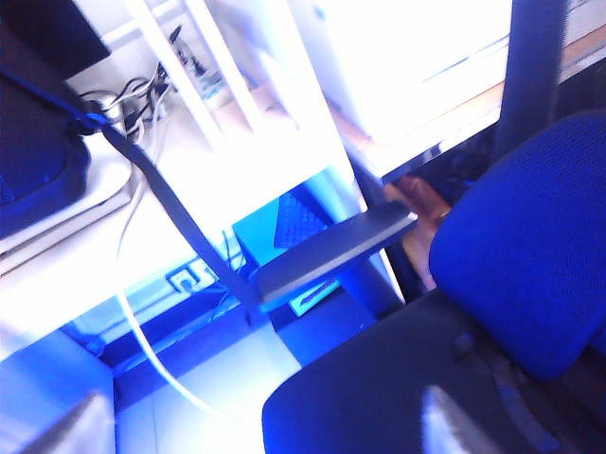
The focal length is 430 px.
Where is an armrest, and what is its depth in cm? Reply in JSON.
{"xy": [325, 254], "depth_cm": 60.2}
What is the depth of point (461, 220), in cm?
51.5
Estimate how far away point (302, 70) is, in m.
0.509
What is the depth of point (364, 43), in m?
0.541
